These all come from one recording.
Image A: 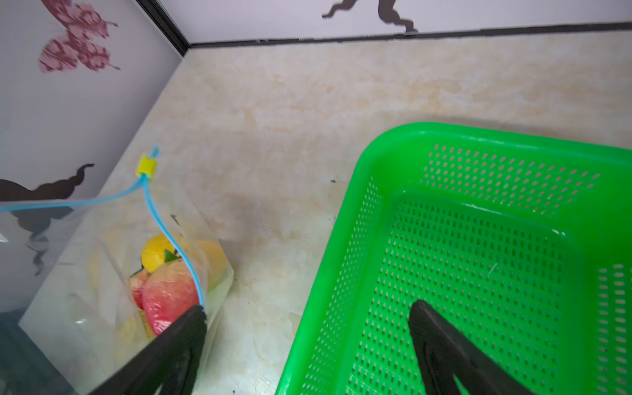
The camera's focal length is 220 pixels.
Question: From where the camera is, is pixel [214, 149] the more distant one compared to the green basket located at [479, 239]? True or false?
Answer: True.

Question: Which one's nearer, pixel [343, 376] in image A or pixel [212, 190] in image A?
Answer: pixel [343, 376] in image A

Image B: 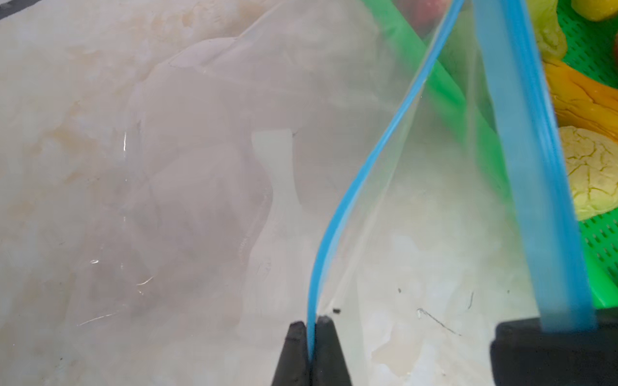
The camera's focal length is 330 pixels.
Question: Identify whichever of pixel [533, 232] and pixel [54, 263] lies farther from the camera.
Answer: pixel [54, 263]

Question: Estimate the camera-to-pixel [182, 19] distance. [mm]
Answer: 349

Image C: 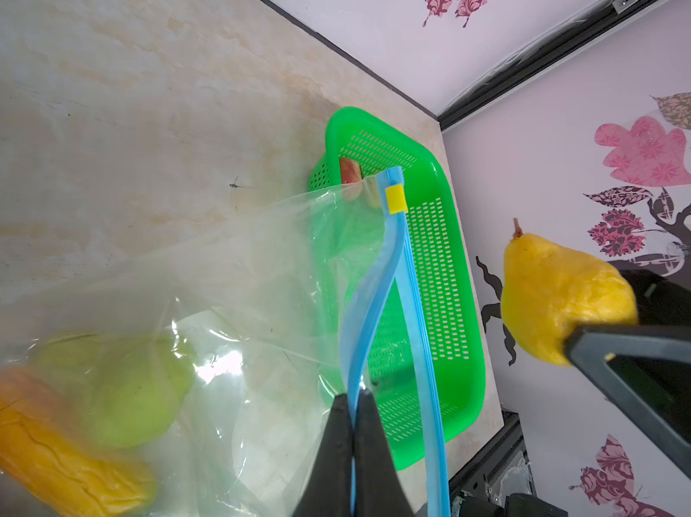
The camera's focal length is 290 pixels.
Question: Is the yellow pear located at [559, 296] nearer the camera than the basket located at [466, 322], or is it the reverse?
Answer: yellow pear

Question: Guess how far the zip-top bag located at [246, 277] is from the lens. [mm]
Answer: 316

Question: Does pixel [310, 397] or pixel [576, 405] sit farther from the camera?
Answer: pixel [576, 405]

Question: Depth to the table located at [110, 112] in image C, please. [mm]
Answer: 262

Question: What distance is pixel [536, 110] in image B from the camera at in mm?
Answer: 77

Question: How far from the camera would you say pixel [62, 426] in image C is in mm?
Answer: 184

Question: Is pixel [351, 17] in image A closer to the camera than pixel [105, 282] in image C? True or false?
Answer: False.

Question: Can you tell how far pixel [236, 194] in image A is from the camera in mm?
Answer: 397

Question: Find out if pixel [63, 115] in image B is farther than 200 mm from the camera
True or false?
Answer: True.

